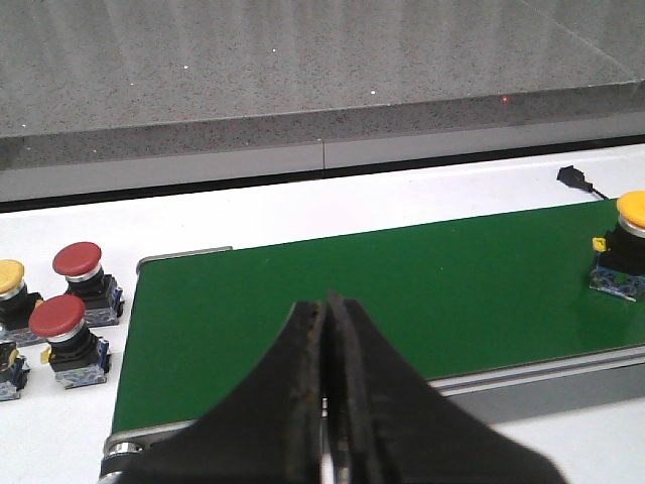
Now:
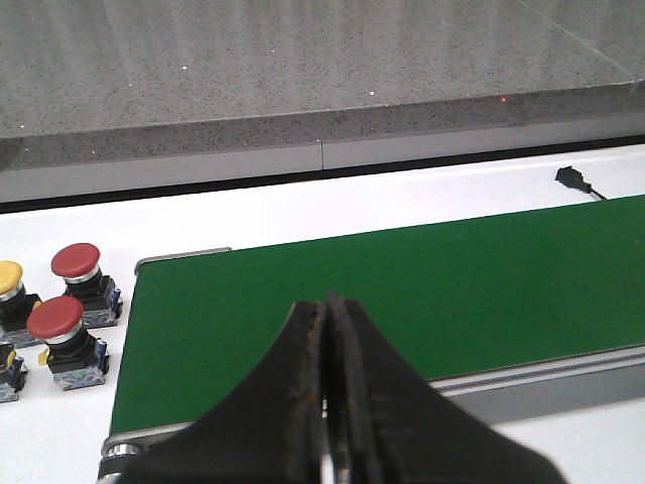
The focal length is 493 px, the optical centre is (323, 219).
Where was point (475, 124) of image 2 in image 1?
[476, 123]
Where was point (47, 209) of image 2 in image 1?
[49, 208]
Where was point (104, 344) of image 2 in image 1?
[105, 343]
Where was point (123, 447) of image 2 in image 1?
[125, 445]
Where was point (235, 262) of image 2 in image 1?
[235, 262]
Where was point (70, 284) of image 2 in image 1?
[71, 283]
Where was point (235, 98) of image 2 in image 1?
[236, 97]
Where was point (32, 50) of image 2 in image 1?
[34, 49]
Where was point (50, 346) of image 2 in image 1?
[52, 344]
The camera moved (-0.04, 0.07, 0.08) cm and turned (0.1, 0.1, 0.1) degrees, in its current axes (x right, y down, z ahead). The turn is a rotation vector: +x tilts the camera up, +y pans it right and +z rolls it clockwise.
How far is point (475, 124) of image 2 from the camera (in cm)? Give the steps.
In image 1: (476, 123)
Lens distortion: small
Corrected for the turn = (476, 123) rotated by (-0.1, -0.1, -0.1) degrees = (475, 124)
Disparity in x = 475 - 475 = 0 px, too small to triangulate
Depth ≈ 59.1 cm
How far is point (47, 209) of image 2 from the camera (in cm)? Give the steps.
In image 1: (49, 208)
Lens distortion: small
Corrected for the turn = (49, 208) rotated by (-0.1, -0.1, -0.1) degrees = (48, 209)
Disparity in x = 48 - 47 = 1 px, too small to triangulate
Depth ≈ 59.1 cm
